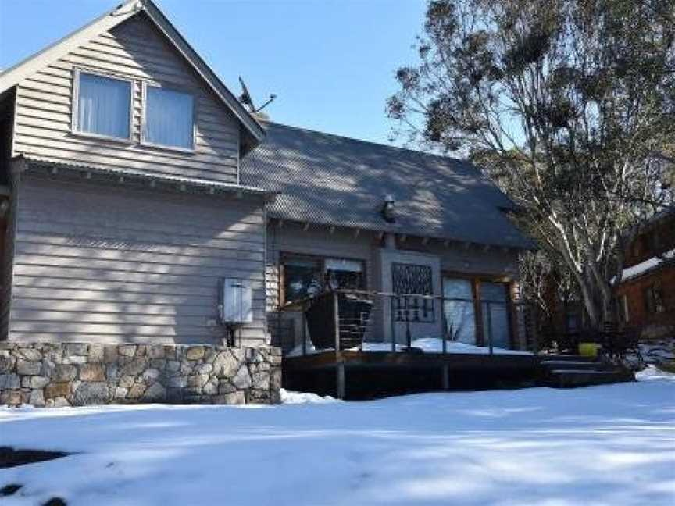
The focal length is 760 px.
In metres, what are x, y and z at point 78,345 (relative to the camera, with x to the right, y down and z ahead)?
(-3.63, 1.30, 10.66)

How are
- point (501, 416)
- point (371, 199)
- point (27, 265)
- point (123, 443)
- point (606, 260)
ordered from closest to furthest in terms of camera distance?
point (123, 443) < point (501, 416) < point (27, 265) < point (371, 199) < point (606, 260)

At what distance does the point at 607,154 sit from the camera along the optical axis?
18.8m

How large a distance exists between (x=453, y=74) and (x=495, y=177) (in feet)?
14.7

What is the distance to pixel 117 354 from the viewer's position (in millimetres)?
10875

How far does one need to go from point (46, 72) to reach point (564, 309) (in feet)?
72.1

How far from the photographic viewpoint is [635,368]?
714 inches

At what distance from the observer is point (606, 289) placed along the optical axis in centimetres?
2045

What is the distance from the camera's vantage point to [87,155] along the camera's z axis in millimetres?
12250

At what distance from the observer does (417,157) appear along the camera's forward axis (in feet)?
68.1

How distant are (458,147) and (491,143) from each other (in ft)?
3.55

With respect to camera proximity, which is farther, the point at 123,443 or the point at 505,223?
the point at 505,223

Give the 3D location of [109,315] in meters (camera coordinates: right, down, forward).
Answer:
(-3.49, 0.95, 11.66)

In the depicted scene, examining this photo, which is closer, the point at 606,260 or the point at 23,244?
the point at 23,244

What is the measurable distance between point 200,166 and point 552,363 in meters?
7.56

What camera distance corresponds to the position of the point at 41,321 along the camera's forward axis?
1110cm

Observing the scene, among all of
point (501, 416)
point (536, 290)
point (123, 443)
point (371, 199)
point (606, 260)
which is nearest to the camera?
point (123, 443)

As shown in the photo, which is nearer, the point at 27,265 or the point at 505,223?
the point at 27,265

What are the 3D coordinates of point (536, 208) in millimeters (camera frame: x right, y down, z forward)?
(5567, -1236, 21266)

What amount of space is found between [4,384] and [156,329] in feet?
8.22

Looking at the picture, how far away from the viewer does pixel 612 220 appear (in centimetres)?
2077

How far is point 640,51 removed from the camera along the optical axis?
53.9ft

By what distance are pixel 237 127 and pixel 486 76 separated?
9634 millimetres
